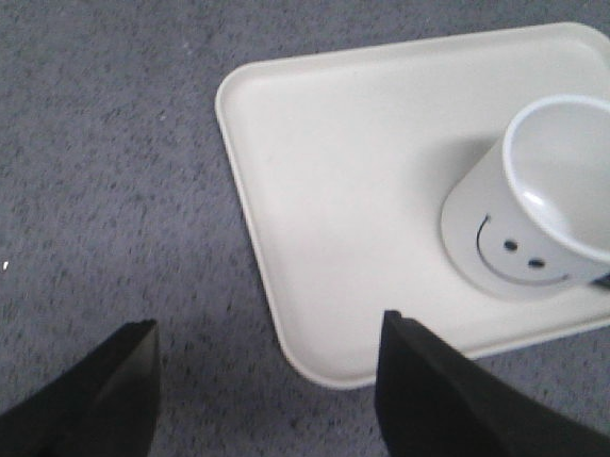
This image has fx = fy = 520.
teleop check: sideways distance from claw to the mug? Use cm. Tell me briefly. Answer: 11.6 cm right to line up with the mug.
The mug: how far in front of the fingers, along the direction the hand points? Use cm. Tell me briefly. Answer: Around 12.4 cm forward.
